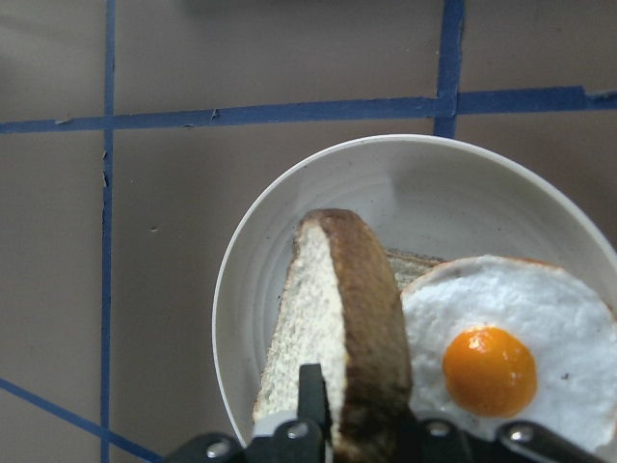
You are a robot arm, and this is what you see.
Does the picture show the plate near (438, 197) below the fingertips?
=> No.
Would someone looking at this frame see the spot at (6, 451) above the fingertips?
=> No.
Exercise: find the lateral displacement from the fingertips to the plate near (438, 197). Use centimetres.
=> 4.5 centimetres right.
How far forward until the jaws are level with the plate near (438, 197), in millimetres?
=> 47 millimetres.
